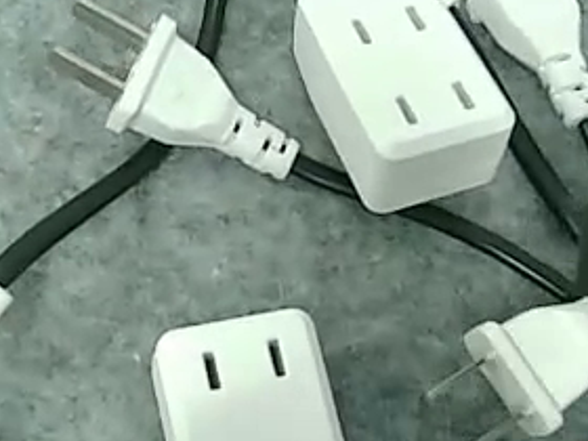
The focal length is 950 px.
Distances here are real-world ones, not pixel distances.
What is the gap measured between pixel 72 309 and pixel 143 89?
1.51 inches

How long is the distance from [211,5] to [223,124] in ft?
0.099

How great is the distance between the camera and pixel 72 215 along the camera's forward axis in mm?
161

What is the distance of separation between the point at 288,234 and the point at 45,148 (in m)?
0.045

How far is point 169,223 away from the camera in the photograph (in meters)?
0.167

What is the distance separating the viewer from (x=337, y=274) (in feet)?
0.552

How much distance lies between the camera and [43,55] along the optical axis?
174 millimetres

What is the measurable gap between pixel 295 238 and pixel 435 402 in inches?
1.50

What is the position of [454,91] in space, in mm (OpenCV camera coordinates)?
(26, -21, 160)

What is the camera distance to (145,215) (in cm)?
16.7

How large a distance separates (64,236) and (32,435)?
34 millimetres

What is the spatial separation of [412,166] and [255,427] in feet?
0.165

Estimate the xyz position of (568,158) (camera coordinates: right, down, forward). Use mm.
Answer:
(51, -11, 180)

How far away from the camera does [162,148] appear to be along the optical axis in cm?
16.9

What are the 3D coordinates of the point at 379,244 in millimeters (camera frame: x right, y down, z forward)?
(15, 4, 171)

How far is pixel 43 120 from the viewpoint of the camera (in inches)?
6.69

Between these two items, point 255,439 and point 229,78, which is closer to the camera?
point 255,439

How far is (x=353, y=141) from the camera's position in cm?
16.2

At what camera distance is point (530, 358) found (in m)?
0.159
